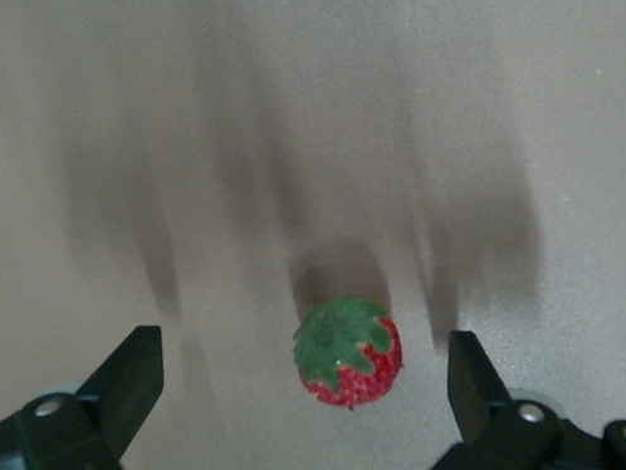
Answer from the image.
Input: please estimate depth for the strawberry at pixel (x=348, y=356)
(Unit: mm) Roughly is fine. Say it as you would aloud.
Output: one hundred forty-three millimetres
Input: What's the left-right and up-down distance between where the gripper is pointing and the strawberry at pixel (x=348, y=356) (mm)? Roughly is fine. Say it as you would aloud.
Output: right fourteen millimetres, up ten millimetres
